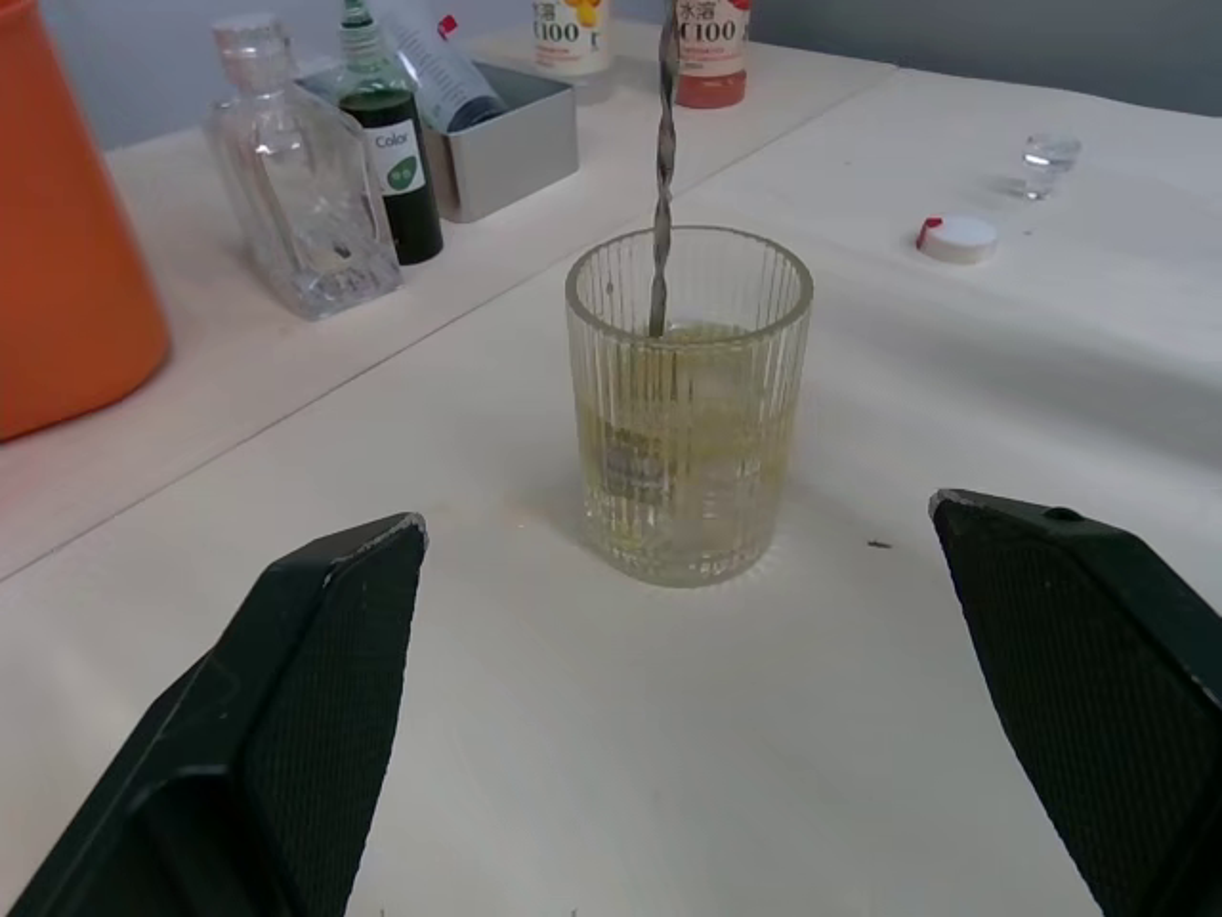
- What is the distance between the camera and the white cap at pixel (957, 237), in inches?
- I'd estimate 15.4 in.
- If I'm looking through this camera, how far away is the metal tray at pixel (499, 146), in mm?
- I'd estimate 444 mm.
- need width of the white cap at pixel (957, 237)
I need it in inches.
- Approximately 1.6 in.
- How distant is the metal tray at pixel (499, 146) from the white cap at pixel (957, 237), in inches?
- roughly 10.4 in
